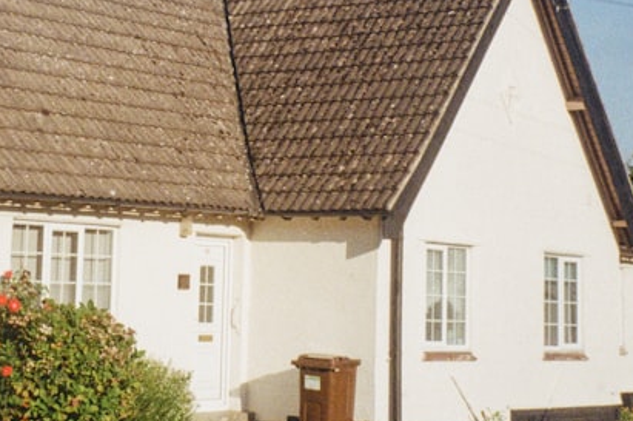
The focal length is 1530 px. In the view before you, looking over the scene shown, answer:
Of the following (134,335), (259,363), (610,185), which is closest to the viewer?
(134,335)

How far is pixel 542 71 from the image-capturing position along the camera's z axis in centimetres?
2501

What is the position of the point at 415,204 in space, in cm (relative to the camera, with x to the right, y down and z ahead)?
(136, -9, 2142)

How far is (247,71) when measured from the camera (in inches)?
959

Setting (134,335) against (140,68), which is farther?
(140,68)

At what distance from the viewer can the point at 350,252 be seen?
21.3 metres

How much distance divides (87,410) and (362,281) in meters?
4.88

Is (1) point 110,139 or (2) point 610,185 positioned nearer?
(1) point 110,139

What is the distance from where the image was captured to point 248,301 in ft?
73.1

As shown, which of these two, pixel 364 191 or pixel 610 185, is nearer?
pixel 364 191

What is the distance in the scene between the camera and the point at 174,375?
20.0 m

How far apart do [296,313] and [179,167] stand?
2.64 meters

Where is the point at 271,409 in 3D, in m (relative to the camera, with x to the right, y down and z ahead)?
(-0.64, 2.82, 22.06)

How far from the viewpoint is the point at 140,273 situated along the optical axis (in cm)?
2061

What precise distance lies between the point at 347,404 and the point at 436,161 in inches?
150

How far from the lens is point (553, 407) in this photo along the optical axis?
2452cm

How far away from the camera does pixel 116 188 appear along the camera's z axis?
1992 cm

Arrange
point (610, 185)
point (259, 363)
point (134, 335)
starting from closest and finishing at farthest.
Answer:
point (134, 335) < point (259, 363) < point (610, 185)

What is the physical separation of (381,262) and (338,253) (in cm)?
80

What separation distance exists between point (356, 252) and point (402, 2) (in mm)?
4656

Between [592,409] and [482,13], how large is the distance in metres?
7.04

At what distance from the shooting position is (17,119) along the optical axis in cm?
1967

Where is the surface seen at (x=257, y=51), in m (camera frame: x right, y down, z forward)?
(-0.94, -2.55, 24.57)
